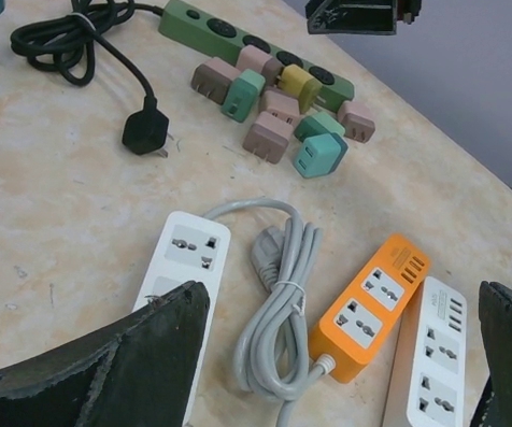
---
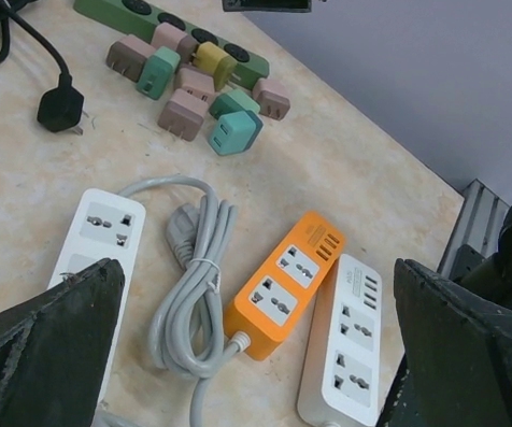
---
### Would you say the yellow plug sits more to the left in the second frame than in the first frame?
yes

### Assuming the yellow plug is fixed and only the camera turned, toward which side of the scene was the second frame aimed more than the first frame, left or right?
right

